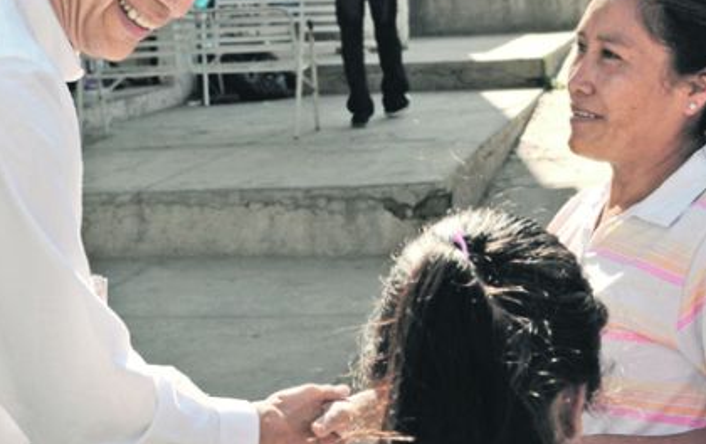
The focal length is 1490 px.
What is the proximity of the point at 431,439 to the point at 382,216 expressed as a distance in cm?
544

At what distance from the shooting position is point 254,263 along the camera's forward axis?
725cm

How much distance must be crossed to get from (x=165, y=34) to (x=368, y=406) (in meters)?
8.65

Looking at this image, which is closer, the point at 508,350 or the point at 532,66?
the point at 508,350

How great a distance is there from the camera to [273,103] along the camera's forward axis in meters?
11.2

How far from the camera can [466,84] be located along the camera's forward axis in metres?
11.6

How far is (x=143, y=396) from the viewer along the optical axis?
2.05 meters

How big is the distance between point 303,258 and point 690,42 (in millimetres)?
4553

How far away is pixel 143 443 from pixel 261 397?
3.13 meters

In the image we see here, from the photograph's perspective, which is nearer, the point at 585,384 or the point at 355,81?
the point at 585,384

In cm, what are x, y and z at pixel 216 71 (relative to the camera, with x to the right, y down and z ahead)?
(-90, -99, 978)

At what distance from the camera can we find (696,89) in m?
2.88

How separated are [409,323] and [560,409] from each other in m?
0.25

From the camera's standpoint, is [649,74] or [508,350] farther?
[649,74]

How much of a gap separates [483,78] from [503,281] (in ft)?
32.3

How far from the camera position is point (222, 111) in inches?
427

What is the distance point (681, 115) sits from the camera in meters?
2.87

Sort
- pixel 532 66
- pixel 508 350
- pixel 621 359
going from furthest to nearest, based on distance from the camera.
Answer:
1. pixel 532 66
2. pixel 621 359
3. pixel 508 350

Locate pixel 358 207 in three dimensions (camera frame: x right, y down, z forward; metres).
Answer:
(0.03, -0.07, 7.19)

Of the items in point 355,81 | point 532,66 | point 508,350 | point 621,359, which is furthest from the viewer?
point 532,66

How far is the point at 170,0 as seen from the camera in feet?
7.34

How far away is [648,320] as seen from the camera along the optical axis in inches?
101

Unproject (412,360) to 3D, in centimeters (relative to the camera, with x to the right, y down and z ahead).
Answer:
(7, 16, 178)
